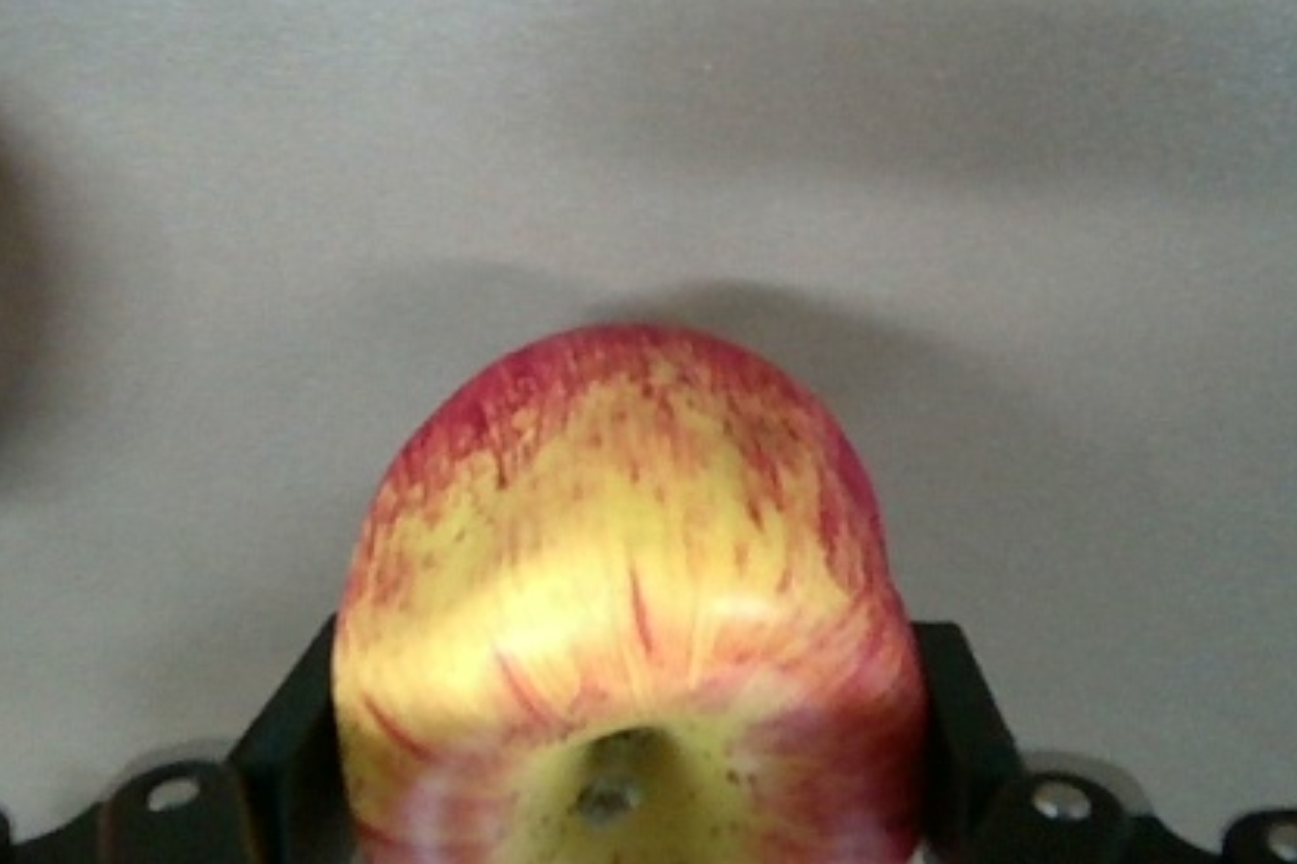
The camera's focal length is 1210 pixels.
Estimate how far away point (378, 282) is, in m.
0.195
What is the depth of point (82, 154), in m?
0.192
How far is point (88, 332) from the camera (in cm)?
19.9
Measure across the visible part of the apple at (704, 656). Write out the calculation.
Real size ~ 6.1 cm
Endpoints: (335, 656), (915, 656)
Apparent size = 915 - 335 = 580 px
